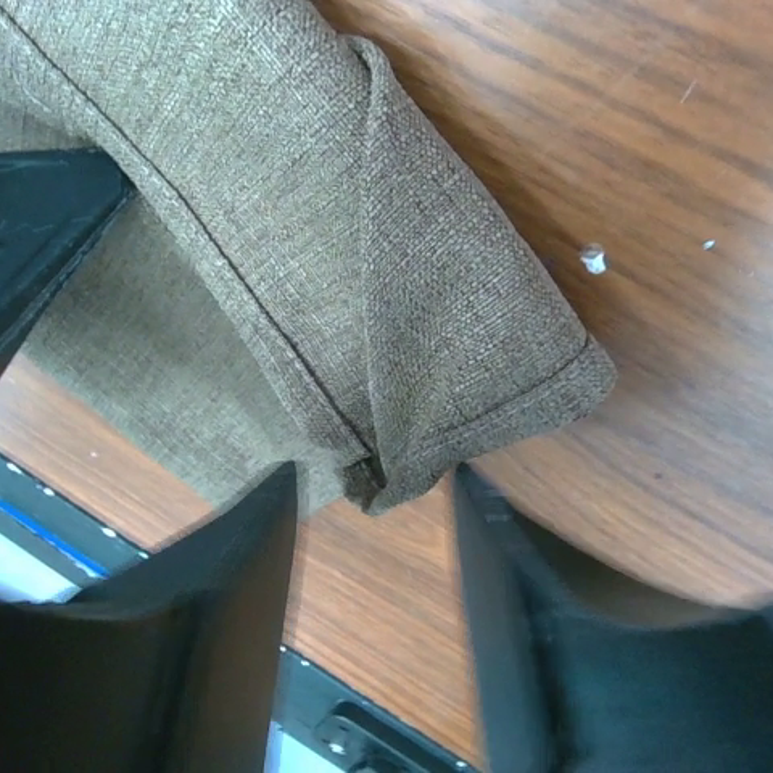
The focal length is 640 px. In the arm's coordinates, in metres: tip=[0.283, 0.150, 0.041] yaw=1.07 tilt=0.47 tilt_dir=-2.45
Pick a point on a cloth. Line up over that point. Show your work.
Cloth: pixel (311, 293)
Spot straight below the gripper: (381, 461)
Error right in the picture ≈ -0.023 m
Error up in the picture ≈ 0.034 m
Picture right, in the arm's axes = (cos(yaw), sin(yaw)) = (cos(1.07), sin(1.07)) = (0.480, 0.877)
Picture up, in the arm's axes = (-sin(yaw), cos(yaw)) = (-0.877, 0.480)
Move = error right × picture right + error up × picture up = -0.023 × (0.480, 0.877) + 0.034 × (-0.877, 0.480) = (-0.041, -0.004) m
Target = tip + move = (0.283, 0.150) + (-0.041, -0.004) = (0.242, 0.146) m
Distance to move = √((-0.041)² + (-0.004)²) = 0.041 m
Lined up already (within 0.02 m)? 0.041 ≥ 0.02, so no
